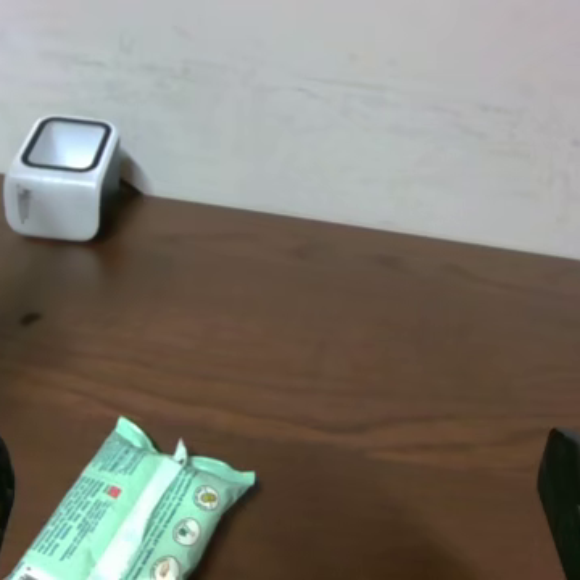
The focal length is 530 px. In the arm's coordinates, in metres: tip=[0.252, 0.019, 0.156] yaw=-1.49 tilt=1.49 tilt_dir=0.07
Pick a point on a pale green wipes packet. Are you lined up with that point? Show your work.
Pale green wipes packet: at (145, 505)
Spot straight below the gripper: below the picture
Error right in the picture ≈ -0.044 m
Error up in the picture ≈ 0.092 m
Picture right, in the arm's axes = (cos(yaw), sin(yaw)) = (cos(-1.49), sin(-1.49)) = (0.081, -0.997)
Picture up, in the arm's axes = (-sin(yaw), cos(yaw)) = (0.997, 0.081)
Move = error right · picture right + error up · picture up = -0.044 · (0.081, -0.997) + 0.092 · (0.997, 0.081) = (0.088, 0.051) m
New position = tip + move = (0.252, 0.019) + (0.088, 0.051) = (0.340, 0.070) m
Distance to move = √(0.088² + 0.051²) = 0.102 m
Lined up (within 0.02 m)? 0.102 ≥ 0.02, so no
